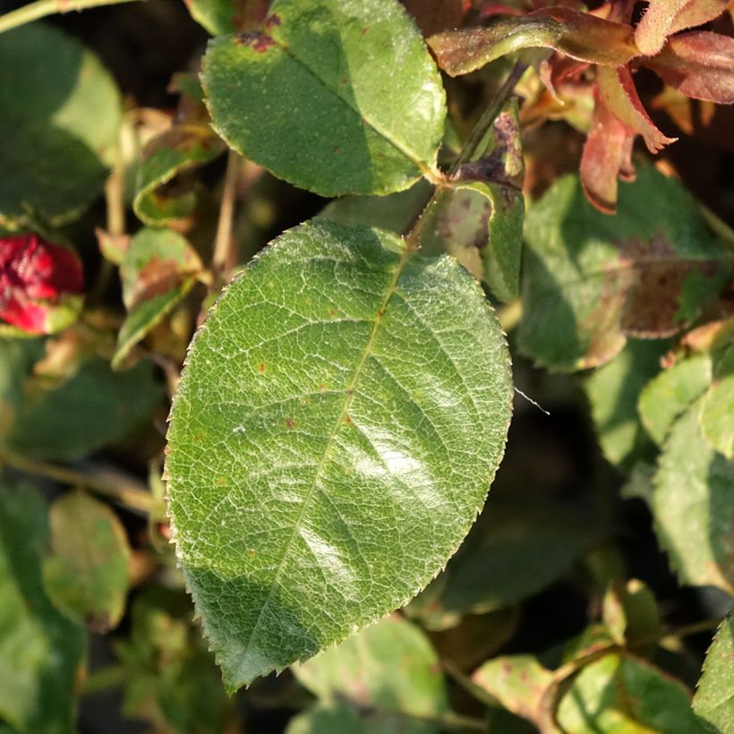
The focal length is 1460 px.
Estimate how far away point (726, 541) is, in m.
0.21
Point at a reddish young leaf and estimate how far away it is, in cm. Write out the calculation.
Location: (535, 34)
Endpoints: (430, 45), (632, 34)
Size in the image = sqrt((632 - 430)^2 + (45 - 34)^2) = 202 px
Real size ≈ 2.5 cm
Depth = focal length * real size / size in the image = 1460 * 2.5 / 202 = 18.1 cm
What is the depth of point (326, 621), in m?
0.17
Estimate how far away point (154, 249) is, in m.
0.23
